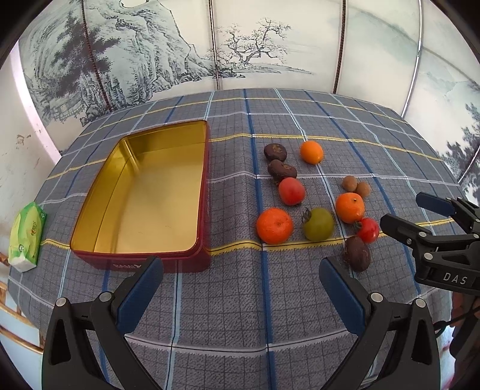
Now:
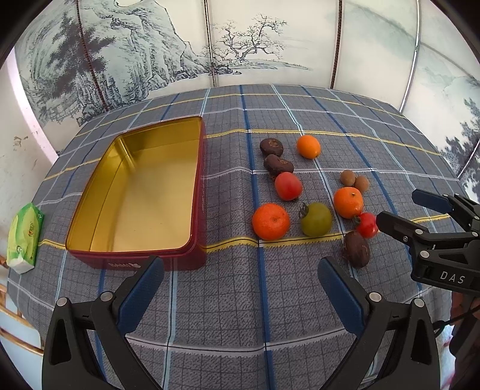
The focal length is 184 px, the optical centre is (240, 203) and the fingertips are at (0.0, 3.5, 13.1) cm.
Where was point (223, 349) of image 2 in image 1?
[226, 349]
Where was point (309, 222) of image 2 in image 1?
[312, 227]
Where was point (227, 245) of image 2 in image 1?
[232, 248]
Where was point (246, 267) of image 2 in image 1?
[250, 270]
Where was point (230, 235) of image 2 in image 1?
[235, 238]
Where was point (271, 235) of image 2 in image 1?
[274, 239]
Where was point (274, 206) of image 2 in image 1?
[278, 211]
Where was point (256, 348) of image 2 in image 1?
[259, 349]
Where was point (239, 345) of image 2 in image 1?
[243, 346]
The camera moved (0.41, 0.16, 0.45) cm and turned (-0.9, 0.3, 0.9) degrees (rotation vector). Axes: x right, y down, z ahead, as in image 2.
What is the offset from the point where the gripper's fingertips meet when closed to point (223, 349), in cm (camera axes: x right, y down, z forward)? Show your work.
In image 1: (226, 349)
Lens distortion: too large to triangulate
Estimated depth ≈ 11.8 cm
Right of the camera ≈ -1.5 cm
Down from the camera ≈ 12.2 cm
From the fingertips = (right, down, depth) − fingertips = (-1.5, 12.2, 11.8) − (0.0, 3.5, 13.1) = (-1.5, 8.7, -1.3) cm
Between the fingers? no
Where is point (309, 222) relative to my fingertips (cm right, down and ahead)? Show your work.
In image 1: (312, 227)
Lens distortion: small
Without the rotation = (312, 227) rotated by (0.9, -0.3, -0.9) degrees = (311, 223)
Shift in x = 311 − 309 = 2 px, too small to triangulate
Estimated depth ≈ 17.9 cm
Right of the camera ≈ 7.1 cm
Down from the camera ≈ 2.0 cm
From the fingertips = (right, down, depth) − fingertips = (7.1, 2.0, 17.9) − (0.0, 3.5, 13.1) = (7.1, -1.5, 4.8) cm
Between the fingers? no
